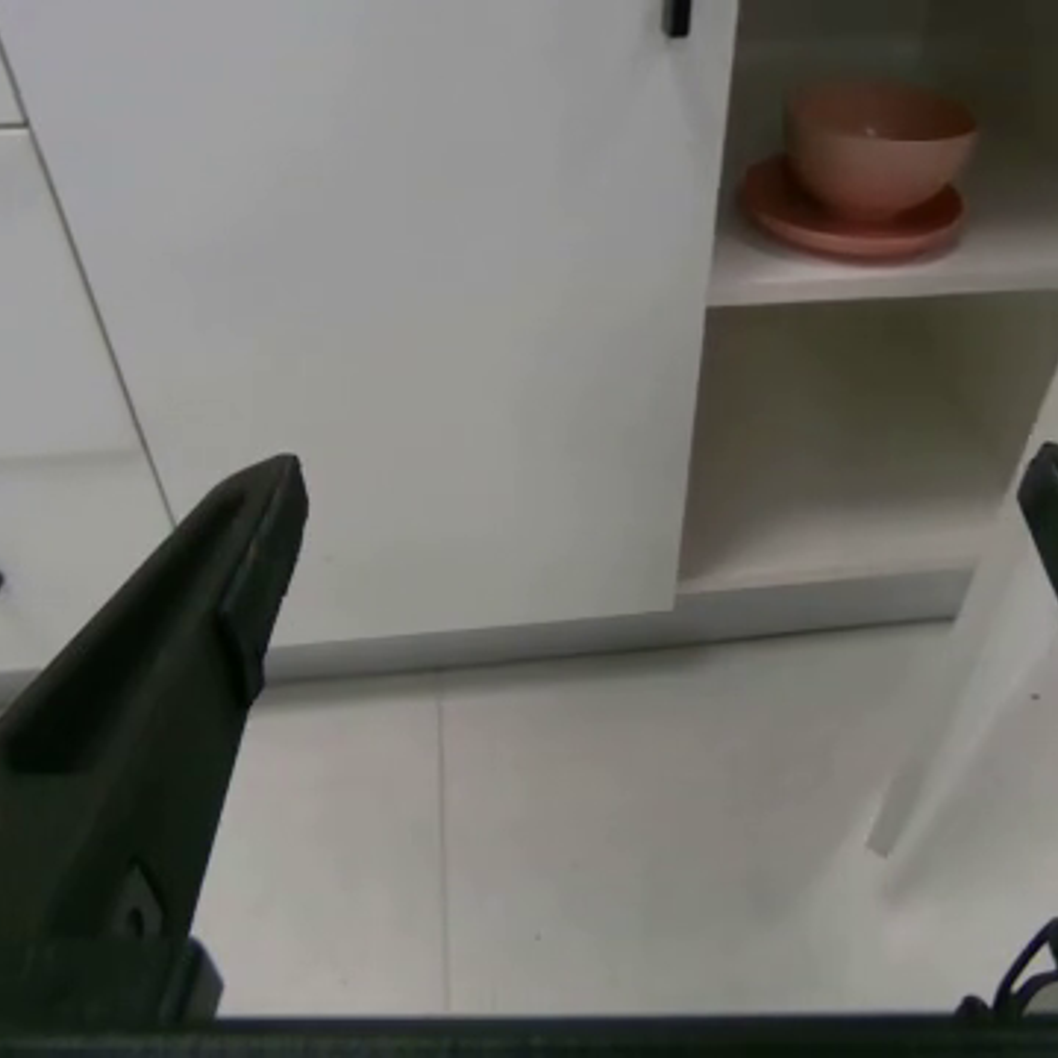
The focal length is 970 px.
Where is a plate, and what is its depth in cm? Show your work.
Position in the image: (839, 233)
Opposite edges: (737, 197), (960, 236)
Span in the image = √((960 − 737)² + (236 − 197)²) = 226 px
Physical span ≈ 16.9 cm
Depth = focal length × physical span / span in the image = 970 × 16.9 / 226 = 72.5 cm
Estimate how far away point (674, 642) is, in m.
0.949
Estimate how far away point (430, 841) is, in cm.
79.7
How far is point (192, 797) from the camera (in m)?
0.095
